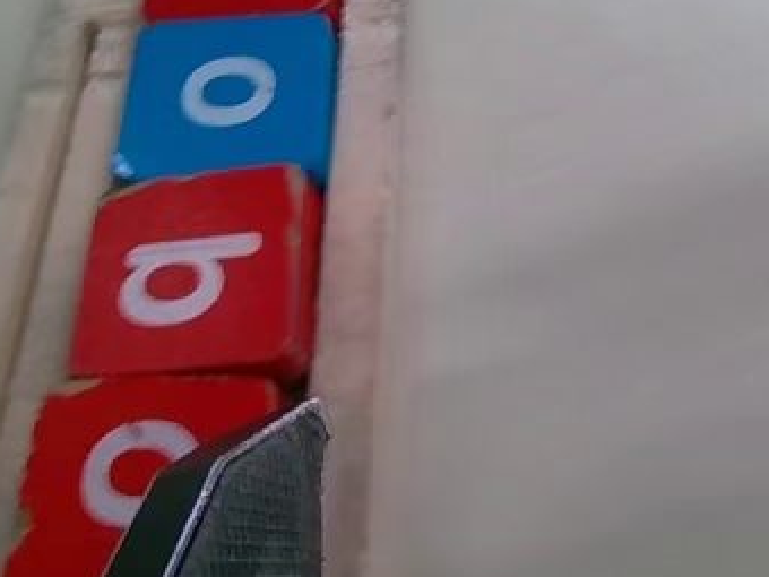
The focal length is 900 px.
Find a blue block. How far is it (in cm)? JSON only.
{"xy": [229, 91], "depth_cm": 13.2}
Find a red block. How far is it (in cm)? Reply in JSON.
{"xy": [197, 261], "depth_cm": 11.9}
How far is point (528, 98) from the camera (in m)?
0.147
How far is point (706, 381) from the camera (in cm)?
12.7
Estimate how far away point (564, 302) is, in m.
0.131
